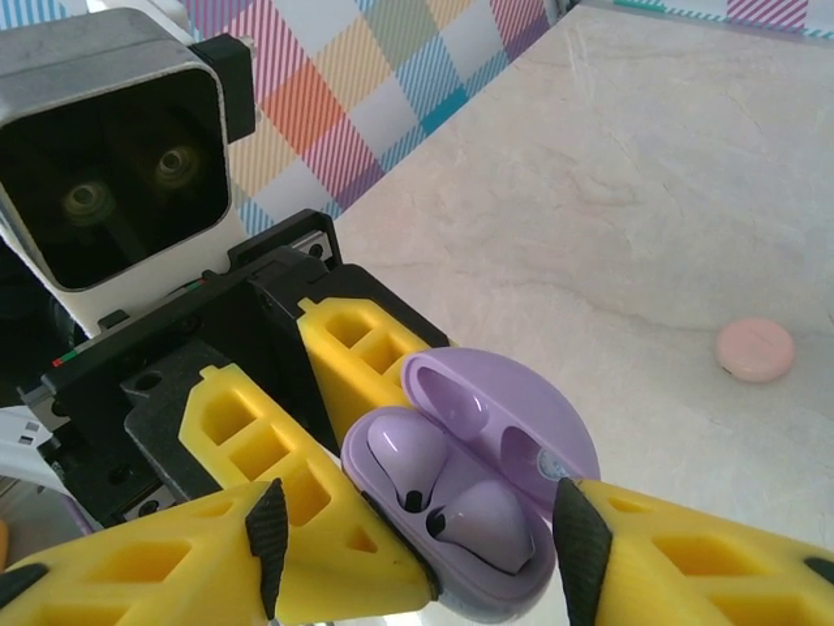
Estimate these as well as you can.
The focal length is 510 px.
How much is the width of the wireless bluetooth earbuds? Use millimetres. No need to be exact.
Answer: 13 millimeters
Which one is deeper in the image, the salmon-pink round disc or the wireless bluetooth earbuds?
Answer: the salmon-pink round disc
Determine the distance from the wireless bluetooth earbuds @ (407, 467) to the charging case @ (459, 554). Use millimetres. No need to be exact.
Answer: 18 millimeters
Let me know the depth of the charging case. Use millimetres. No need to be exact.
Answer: 92 millimeters
